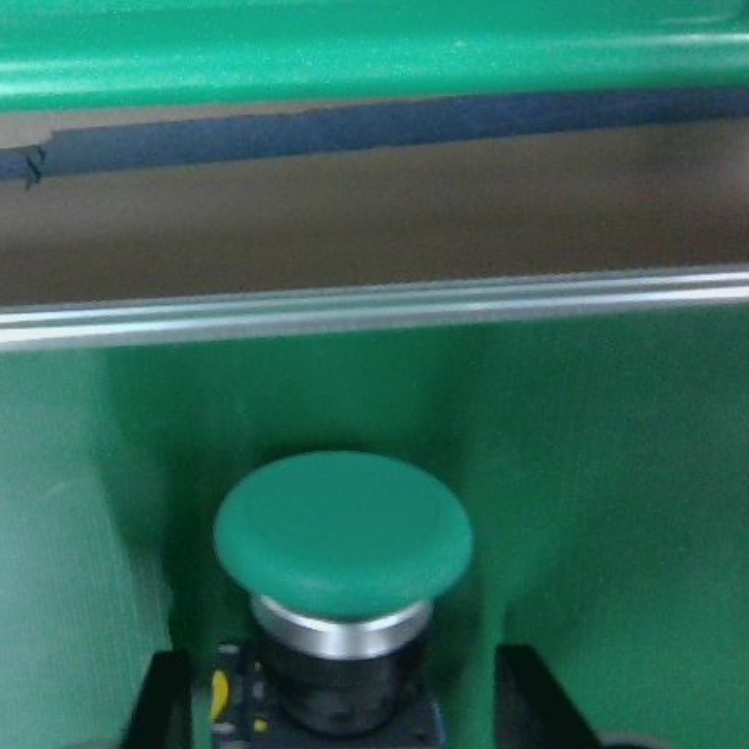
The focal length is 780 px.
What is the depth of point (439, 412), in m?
0.135
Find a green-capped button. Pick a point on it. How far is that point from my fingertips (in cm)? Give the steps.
Where the fingertips would meet: pixel (341, 692), depth ≈ 16.0 cm
Green-capped button: pixel (339, 535), depth ≈ 12.7 cm
Forward = object depth - fingertip depth = 12.7 - 16.0 = -3.3 cm
Right of the fingertips ≈ -0.2 cm
Down from the fingertips ≈ -3.8 cm
Distance = √(forward² + right² + down²) = √((-3.3)² + (-0.2)² + (-3.8)²) = 5.0 cm
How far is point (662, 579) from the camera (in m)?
0.146
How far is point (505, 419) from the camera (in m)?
0.135
